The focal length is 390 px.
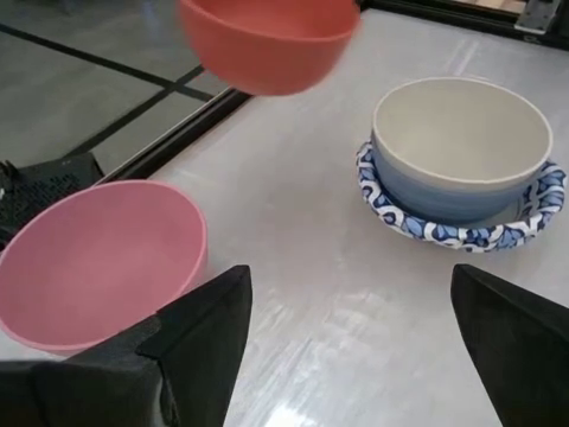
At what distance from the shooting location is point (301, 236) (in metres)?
0.380

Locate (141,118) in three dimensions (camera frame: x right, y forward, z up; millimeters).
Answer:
(-794, 2225, 535)

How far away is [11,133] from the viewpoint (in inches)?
85.27

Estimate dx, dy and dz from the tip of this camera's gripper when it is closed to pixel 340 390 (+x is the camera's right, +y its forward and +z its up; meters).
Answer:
(0.023, 0.172, -0.111)

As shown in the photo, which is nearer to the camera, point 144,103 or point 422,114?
point 422,114

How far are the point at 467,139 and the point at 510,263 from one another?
5.25 inches

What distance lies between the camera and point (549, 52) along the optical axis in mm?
631

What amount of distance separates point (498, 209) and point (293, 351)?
0.204m

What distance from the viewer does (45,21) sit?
10.311 feet

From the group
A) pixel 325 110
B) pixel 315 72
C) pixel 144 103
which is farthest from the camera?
pixel 144 103

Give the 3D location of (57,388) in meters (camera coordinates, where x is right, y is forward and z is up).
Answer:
(-0.023, 0.040, -0.018)

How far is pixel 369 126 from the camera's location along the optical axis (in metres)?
0.500

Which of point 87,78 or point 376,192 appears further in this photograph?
point 87,78

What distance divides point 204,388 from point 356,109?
0.498 meters

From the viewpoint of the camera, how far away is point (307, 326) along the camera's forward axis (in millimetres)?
315

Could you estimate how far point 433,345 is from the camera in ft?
0.977

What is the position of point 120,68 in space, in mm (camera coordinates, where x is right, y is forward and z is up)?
(-1079, 2633, 961)

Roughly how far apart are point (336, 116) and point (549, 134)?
0.273 m

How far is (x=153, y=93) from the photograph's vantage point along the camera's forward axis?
2.403 metres

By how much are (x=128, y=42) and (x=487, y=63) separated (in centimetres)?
288.6

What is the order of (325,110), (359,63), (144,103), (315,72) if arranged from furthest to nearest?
(144,103), (359,63), (325,110), (315,72)

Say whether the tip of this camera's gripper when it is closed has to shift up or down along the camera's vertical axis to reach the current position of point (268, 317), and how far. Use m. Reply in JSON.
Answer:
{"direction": "down", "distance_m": 0.067}

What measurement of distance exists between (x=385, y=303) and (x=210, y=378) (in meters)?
0.273

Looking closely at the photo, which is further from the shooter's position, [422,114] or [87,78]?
[87,78]

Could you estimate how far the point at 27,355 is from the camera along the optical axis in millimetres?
314

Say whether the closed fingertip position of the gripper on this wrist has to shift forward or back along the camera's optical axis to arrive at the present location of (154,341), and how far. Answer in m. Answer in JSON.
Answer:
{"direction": "back", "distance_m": 0.042}

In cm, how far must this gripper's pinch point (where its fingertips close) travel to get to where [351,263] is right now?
25.2
